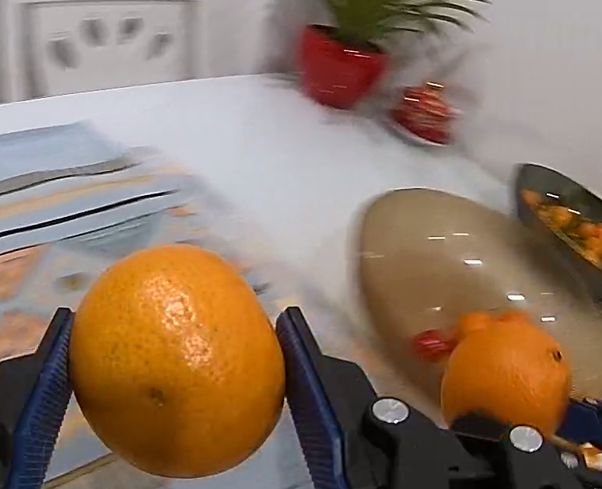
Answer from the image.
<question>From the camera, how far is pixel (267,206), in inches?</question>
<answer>19.1 in.</answer>
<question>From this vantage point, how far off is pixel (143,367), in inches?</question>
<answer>3.3 in.</answer>
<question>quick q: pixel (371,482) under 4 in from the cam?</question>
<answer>Yes.</answer>
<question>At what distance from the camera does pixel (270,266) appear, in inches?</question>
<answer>15.5 in.</answer>
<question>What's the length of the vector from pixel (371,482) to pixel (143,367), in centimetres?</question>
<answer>4.6 cm.</answer>
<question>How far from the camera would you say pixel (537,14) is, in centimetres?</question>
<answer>64.1 cm.</answer>
